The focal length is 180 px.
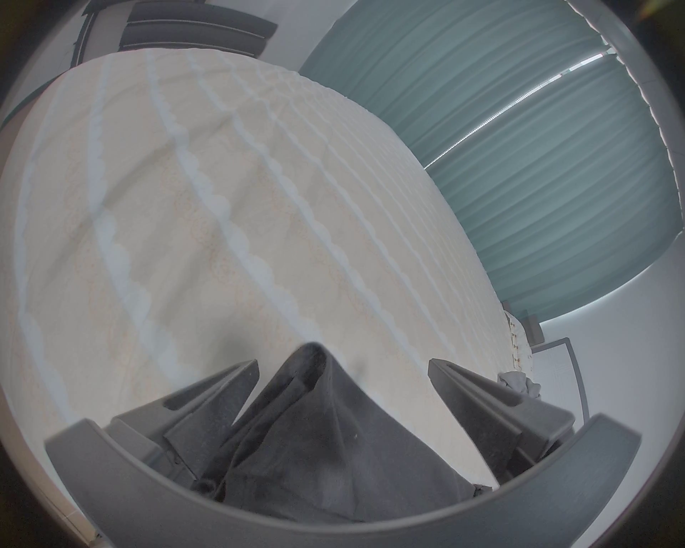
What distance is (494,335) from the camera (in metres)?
0.563

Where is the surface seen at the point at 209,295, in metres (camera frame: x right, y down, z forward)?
(-0.080, 0.013, 0.098)

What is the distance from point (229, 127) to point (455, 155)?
1.431 meters

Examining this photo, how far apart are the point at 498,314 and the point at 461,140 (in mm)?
1145

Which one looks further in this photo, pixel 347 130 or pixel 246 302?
pixel 347 130

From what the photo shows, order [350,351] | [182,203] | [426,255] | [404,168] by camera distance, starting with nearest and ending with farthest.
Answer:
[182,203] → [350,351] → [426,255] → [404,168]

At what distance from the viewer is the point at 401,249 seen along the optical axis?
0.279 meters

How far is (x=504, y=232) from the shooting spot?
41.74 inches

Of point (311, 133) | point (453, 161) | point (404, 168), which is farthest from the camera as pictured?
point (453, 161)

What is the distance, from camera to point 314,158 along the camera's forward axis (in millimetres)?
230

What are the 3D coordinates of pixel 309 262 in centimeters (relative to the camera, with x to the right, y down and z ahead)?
(-2.7, -1.1, 15.9)

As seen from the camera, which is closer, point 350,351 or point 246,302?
point 246,302

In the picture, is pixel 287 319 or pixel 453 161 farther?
pixel 453 161

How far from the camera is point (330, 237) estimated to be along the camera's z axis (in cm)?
18.8

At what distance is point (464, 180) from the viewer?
3.521 ft

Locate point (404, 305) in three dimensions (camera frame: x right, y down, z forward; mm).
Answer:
(81, 40, 226)

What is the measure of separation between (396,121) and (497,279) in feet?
4.791

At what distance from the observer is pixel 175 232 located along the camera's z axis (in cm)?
9.4

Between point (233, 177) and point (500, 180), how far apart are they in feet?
5.002

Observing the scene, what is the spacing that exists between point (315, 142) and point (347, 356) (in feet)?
0.975

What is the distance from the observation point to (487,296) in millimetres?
716

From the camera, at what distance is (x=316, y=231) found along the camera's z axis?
17.8 cm

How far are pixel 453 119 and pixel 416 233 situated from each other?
50.08 inches
